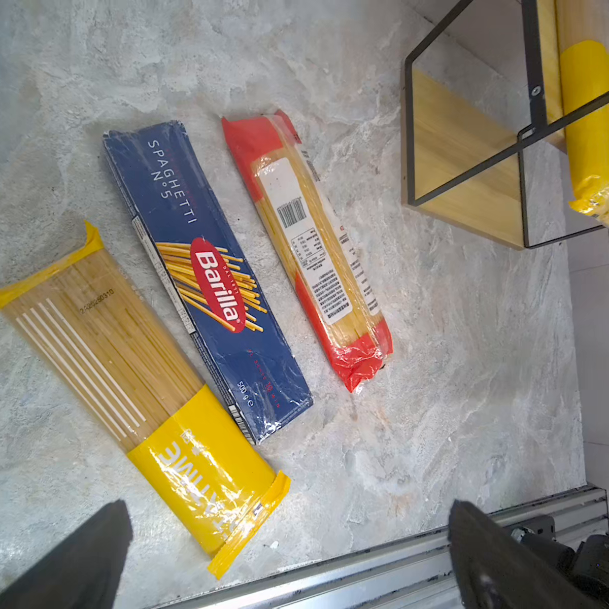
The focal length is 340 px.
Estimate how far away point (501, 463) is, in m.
0.530
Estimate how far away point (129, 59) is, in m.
0.311
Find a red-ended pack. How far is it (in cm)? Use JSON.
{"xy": [307, 231], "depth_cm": 36.3}
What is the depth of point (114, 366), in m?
0.258
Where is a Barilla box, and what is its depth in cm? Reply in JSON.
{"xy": [205, 271], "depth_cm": 29.2}
